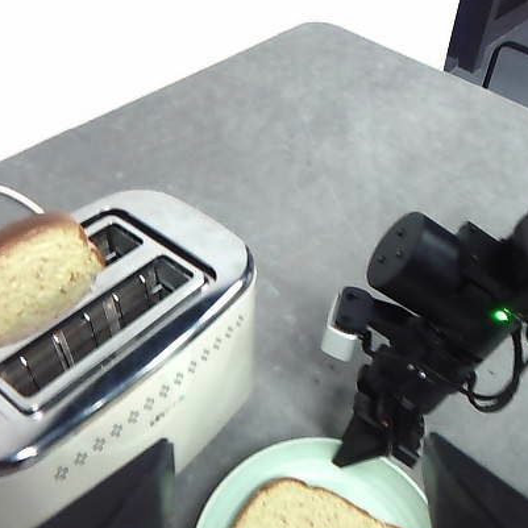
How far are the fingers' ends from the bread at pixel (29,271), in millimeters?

approx 336 millimeters

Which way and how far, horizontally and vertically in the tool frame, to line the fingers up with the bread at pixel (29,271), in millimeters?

left 182 millimeters, down 46 millimeters

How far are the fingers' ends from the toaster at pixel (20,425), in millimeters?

approx 278 millimeters

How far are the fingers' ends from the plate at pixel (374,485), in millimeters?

approx 435 millimeters

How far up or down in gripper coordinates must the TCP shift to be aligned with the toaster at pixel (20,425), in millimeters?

down 113 millimeters

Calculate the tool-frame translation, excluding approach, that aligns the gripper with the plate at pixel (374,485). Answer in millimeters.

right 65 millimeters, down 263 millimeters

